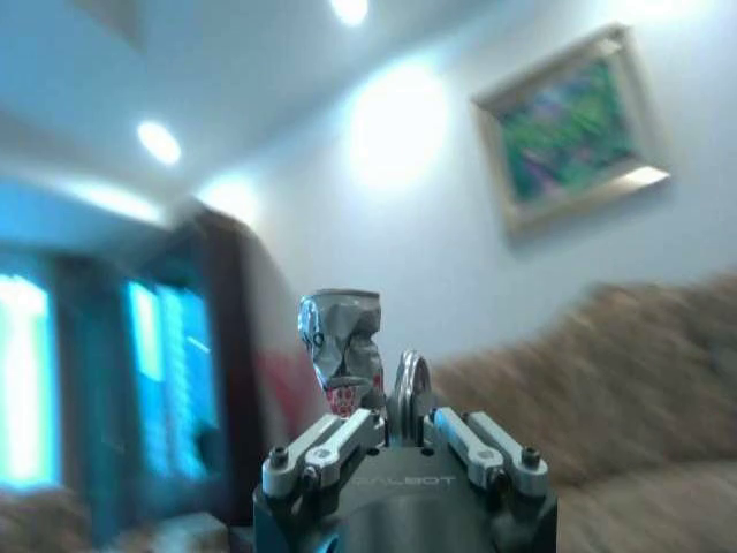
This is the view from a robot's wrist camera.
The real-world distance between the point at <287, 341> and the point at <256, 308> is approximately 0.34 m.
Along the camera's viewing axis, the point at <160, 201> is 2.91 m out.
The depth of the point at <618, 70> is 1.90 m.
From the point at <551, 32> to the point at <618, 70> it is 0.39 m.
From the lens, the point at <287, 341> is about 2.66 m away.
Looking at the point at <290, 214> and the point at <551, 32>, what sits nearer the lens is the point at <551, 32>.
Of the point at <256, 308> and the point at <162, 23>, the one farther from the camera is the point at <256, 308>.
